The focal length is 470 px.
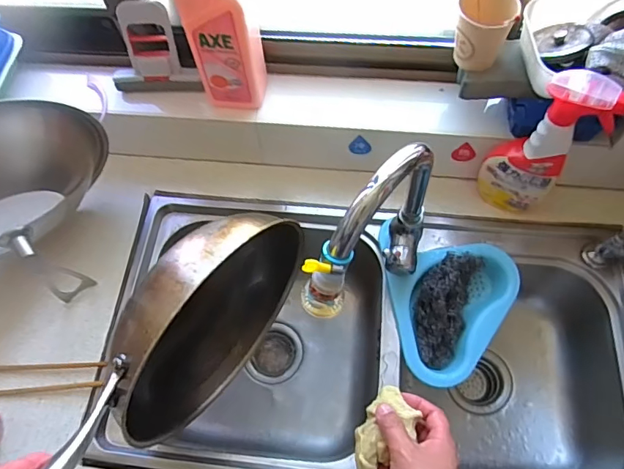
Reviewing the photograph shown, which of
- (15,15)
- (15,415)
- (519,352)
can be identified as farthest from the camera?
(519,352)

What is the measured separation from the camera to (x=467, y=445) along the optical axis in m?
0.751

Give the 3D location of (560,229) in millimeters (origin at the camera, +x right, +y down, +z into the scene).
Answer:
(399, -8, 749)

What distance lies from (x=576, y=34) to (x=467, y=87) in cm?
14.0

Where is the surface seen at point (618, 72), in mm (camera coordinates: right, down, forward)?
(340, -179, 518)

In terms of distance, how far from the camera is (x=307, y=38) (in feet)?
2.301

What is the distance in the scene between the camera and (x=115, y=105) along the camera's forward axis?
2.399ft

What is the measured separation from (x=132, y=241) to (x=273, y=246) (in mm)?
240

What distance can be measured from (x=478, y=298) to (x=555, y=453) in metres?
0.270

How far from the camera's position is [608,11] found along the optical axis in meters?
0.593

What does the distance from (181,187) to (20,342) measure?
33.4 cm

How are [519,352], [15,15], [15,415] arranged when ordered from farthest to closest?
[519,352] > [15,15] > [15,415]

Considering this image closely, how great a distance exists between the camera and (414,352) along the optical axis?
0.673 meters

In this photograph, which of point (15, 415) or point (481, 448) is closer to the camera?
point (15, 415)

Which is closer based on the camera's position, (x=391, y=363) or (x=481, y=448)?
(x=391, y=363)

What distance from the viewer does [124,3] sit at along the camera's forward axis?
65.4cm

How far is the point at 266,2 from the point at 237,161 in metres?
0.266

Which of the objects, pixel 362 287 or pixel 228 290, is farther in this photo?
pixel 362 287

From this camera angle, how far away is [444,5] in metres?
0.654

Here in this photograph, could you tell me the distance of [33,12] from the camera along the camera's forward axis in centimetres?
73.3

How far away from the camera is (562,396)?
759 millimetres

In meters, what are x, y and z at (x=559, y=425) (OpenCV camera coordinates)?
(0.399, 0.307, 0.751)

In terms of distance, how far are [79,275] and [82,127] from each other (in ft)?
0.749
